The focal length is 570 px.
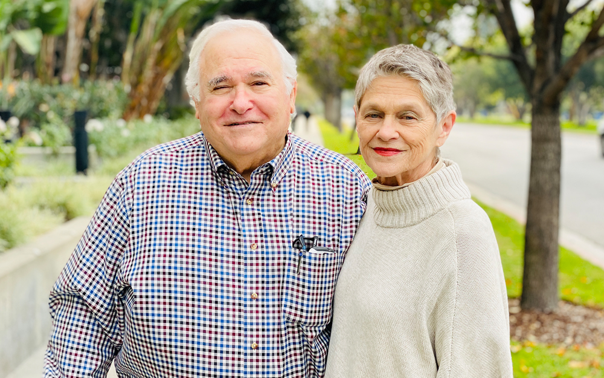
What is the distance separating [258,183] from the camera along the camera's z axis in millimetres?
1992

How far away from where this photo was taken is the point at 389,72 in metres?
1.70

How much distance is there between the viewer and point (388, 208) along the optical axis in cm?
183

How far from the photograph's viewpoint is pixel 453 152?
216 cm

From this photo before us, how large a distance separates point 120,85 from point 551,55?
32.2 feet

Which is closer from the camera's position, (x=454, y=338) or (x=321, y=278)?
(x=454, y=338)

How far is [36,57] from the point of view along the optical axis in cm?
1320

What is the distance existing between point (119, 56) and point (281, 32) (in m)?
5.27

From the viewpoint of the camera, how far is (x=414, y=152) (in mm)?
1748

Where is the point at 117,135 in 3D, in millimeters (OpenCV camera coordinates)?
(-3189, -929, 9820)

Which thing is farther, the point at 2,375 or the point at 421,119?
the point at 2,375

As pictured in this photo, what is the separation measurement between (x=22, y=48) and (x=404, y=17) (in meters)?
9.25

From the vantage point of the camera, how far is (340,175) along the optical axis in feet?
6.99

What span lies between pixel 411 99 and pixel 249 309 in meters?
0.87

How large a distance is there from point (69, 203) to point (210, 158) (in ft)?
14.0

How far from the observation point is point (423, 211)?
172 centimetres

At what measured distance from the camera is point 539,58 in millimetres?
5047

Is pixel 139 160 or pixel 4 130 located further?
pixel 4 130

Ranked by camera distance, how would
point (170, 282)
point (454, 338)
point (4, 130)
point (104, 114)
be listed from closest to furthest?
point (454, 338), point (170, 282), point (4, 130), point (104, 114)

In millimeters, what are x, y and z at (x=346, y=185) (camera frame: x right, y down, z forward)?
(168, -11, 2123)

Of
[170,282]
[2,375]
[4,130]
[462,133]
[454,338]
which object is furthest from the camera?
[462,133]

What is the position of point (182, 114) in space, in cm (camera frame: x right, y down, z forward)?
(-366, -229, 1734)

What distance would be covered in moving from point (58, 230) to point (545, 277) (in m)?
4.50
